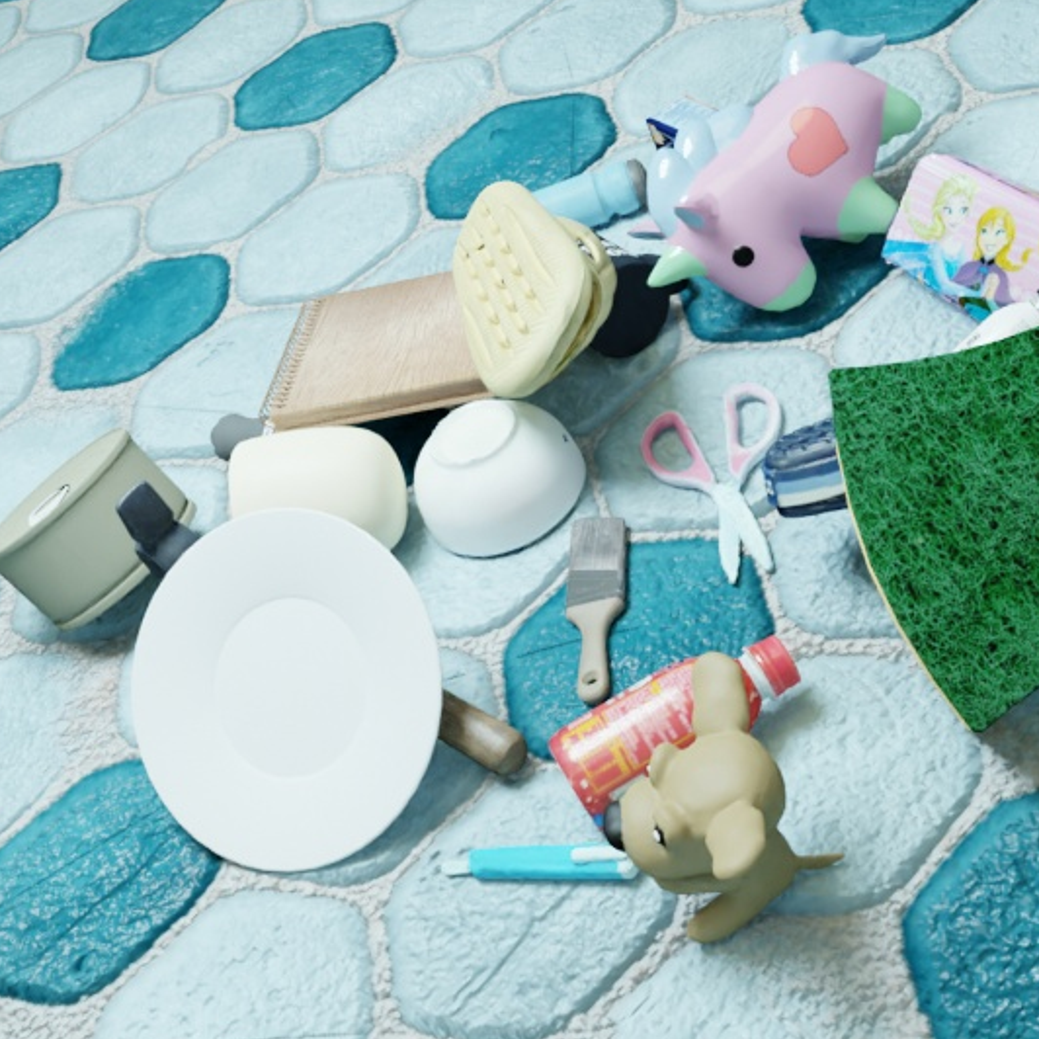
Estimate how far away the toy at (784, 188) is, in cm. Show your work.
Edge pixels: (797, 38), (797, 307)
True size across the view ≈ 18.4 cm
Apparent size = 307 − 38 = 269 px
Focal length ≈ 1790 px
Distance from the camera = focal length × true size ÷ apparent size = 1790 × 18.4 ÷ 269 = 122.4 cm
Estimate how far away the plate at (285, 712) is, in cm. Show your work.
Edge pixels: (283, 509), (283, 872)
True size across the view ≈ 21.1 cm
Apparent size = 872 − 509 = 363 px
Distance from the camera = focal length × true size ÷ apparent size = 1790 × 21.1 ÷ 363 = 104.0 cm
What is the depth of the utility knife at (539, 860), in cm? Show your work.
Edge pixels: (439, 860), (633, 863)
True size across the view ≈ 10.5 cm
Apparent size = √((633 − 439)² + (863 − 860)²) = 194 px
Distance from the camera = focal length × true size ÷ apparent size = 1790 × 10.5 ÷ 194 = 96.9 cm
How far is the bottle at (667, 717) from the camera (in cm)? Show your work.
Edge pixels: (569, 781), (784, 644)
True size across the view ≈ 13.9 cm
Apparent size = √((784 − 569)² + (781 − 644)²) = 255 px
Distance from the camera = focal length × true size ÷ apparent size = 1790 × 13.9 ÷ 255 = 97.6 cm
